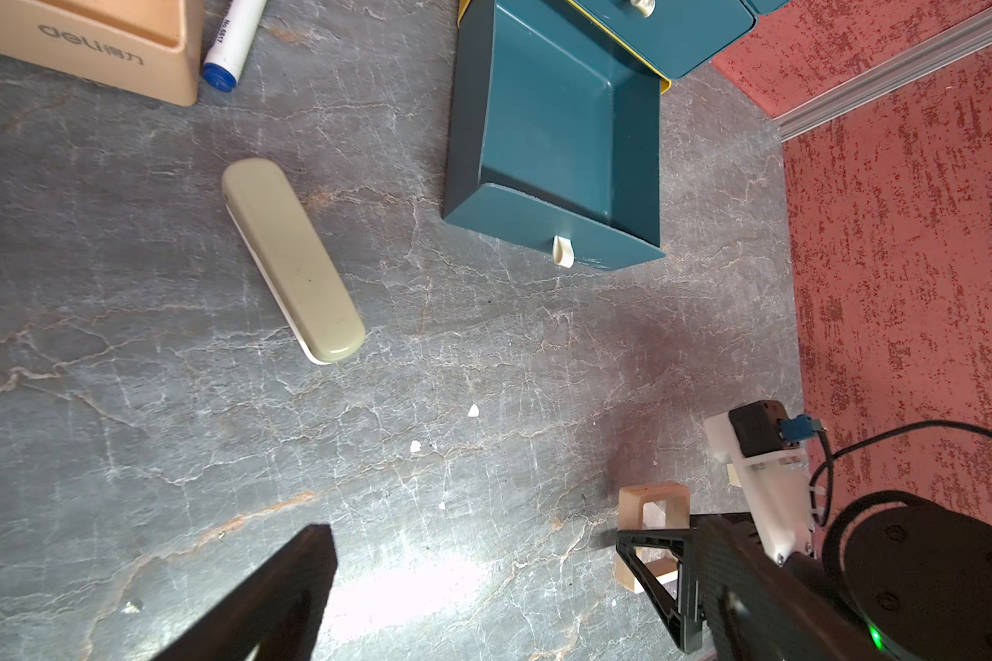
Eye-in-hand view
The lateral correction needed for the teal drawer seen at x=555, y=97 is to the right.
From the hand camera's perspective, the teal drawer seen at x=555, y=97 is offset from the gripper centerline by 10.5 centimeters up.
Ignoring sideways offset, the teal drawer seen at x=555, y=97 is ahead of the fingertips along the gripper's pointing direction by 35.5 centimeters.
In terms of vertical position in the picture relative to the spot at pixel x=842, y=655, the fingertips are further up.
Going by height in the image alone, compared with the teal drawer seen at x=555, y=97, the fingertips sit lower.
